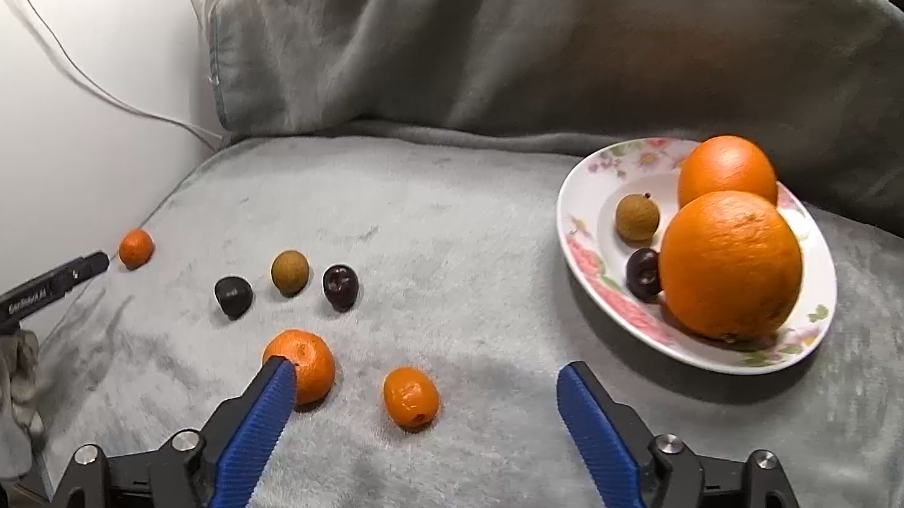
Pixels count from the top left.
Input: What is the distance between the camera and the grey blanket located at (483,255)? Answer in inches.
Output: 8.8 inches
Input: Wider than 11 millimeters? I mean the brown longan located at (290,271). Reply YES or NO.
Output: YES
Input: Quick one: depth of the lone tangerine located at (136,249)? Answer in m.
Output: 0.303 meters
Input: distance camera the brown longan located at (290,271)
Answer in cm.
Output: 22.9 centimeters
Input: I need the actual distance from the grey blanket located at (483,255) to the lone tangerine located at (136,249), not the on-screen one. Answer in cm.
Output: 33.0 centimeters
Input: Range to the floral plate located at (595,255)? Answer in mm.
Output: 182 millimeters
